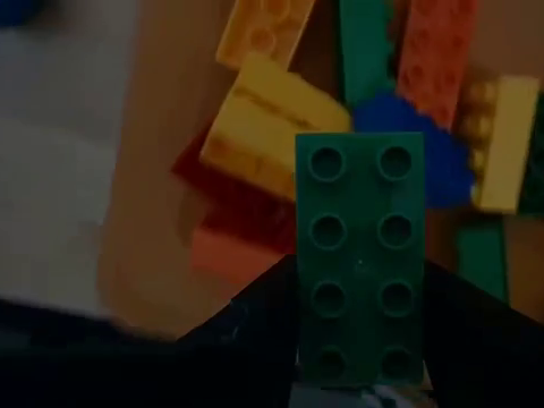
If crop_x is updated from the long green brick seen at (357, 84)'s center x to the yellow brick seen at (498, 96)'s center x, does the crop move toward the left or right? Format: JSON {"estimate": "right"}
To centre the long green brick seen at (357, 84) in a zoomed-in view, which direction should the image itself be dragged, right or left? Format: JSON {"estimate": "left"}
